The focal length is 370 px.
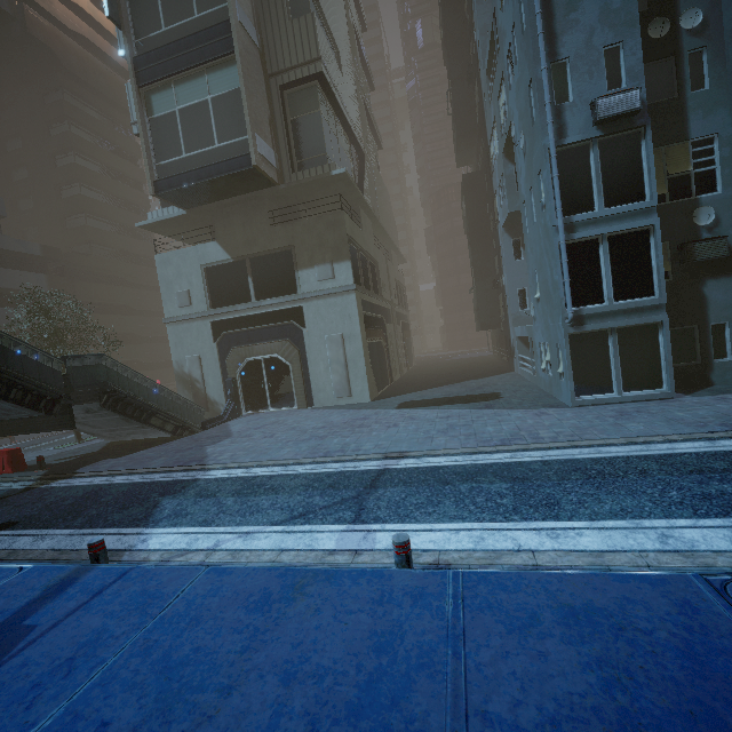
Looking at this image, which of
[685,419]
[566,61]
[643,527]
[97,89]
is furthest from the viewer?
[97,89]

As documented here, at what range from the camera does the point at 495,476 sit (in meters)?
7.70

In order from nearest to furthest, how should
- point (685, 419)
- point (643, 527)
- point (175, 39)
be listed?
1. point (643, 527)
2. point (685, 419)
3. point (175, 39)

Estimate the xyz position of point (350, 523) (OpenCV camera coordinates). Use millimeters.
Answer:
(-276, 2808, 6535)

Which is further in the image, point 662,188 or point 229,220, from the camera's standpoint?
point 229,220

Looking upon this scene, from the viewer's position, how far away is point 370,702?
114 cm

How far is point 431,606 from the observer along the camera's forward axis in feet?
4.96

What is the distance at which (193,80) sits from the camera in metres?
17.7

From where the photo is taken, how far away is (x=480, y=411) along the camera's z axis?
13750 mm

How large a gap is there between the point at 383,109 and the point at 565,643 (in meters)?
87.6

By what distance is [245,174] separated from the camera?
58.1 ft

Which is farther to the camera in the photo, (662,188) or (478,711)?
(662,188)

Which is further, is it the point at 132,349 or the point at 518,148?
the point at 132,349

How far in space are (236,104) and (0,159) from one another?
38.4 meters

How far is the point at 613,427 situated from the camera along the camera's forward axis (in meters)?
9.69

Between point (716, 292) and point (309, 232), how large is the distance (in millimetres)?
17233

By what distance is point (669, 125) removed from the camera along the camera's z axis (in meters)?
12.3

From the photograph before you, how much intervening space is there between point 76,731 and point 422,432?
11.0 metres

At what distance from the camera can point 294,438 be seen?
13.5 metres

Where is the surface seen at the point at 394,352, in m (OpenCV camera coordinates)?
(2.20, -1.03, 28.70)

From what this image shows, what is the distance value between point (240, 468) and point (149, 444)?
8054 millimetres

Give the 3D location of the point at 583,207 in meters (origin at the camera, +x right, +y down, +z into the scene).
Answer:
(7.12, -5.17, 11.95)

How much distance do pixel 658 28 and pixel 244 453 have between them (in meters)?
19.8
